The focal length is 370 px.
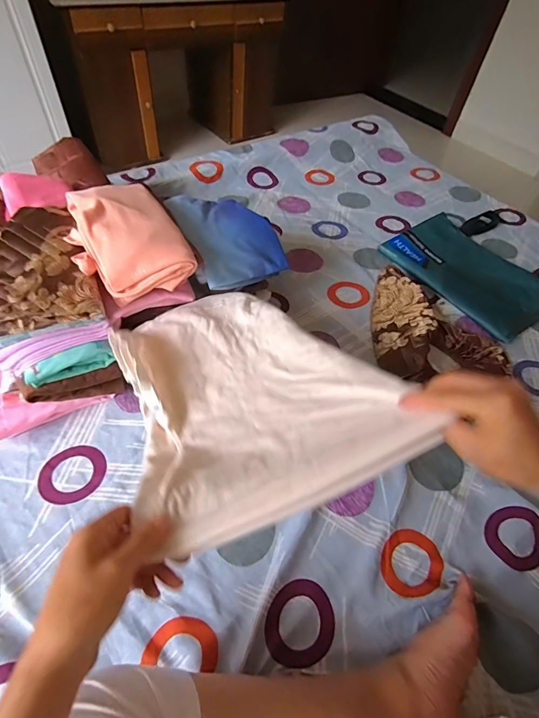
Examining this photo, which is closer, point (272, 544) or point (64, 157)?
point (272, 544)

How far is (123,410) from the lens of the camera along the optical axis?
632mm

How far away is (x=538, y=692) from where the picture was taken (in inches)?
17.55

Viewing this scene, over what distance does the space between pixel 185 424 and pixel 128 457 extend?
0.589 ft

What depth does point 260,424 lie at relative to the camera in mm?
424

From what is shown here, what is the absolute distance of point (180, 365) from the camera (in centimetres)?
56.3

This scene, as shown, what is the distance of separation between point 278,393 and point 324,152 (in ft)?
3.334

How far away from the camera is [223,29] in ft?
5.158

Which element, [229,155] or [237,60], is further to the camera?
[237,60]

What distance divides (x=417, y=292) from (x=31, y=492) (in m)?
0.779

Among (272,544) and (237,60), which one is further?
(237,60)

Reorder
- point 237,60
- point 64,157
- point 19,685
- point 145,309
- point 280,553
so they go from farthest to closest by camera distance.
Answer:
point 237,60 → point 64,157 → point 145,309 → point 280,553 → point 19,685

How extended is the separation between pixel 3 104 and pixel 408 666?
190.2 cm

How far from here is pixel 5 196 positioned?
67.9 cm

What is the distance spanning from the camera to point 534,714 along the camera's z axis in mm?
436

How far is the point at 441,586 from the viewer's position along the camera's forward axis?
1.672 feet

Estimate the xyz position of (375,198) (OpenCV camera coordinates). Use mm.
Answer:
(312, -471, 1093)

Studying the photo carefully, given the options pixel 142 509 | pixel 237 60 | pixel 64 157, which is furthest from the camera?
pixel 237 60

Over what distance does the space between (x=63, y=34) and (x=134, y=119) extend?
340mm

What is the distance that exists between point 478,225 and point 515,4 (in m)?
1.452

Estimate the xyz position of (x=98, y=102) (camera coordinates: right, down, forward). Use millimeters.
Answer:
(-700, -1047, 1516)

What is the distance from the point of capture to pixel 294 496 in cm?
28.7

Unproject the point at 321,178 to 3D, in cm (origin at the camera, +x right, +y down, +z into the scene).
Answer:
(15.8, -55.3, 113.7)
